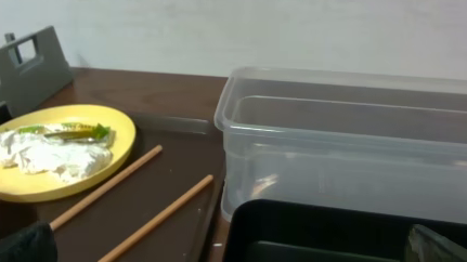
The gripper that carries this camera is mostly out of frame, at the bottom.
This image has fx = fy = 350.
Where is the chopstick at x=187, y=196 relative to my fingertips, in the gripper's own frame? 3.8 centimetres left, 14.0 centimetres down, 22.1 centimetres forward
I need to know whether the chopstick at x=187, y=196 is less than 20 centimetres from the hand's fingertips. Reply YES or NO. NO
